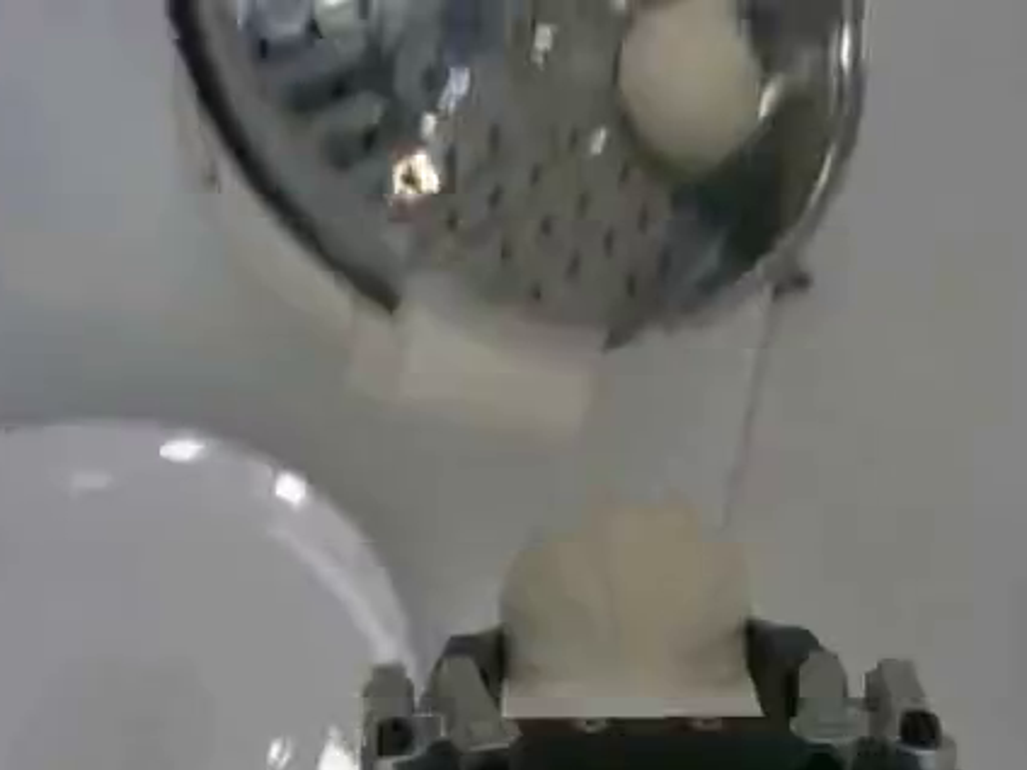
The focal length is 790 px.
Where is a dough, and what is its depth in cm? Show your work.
Pixel: (691, 76)
Edges: (625, 111), (753, 54)
Size in pixels = √((753 - 625)² + (111 - 54)²) = 140 px
Real size ≈ 6.4 cm
Depth = focal length · real size / size in pixels = 790 · 6.4 / 140 = 36.1 cm
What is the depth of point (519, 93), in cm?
36.1
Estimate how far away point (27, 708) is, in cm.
38.3
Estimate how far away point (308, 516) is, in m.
0.43
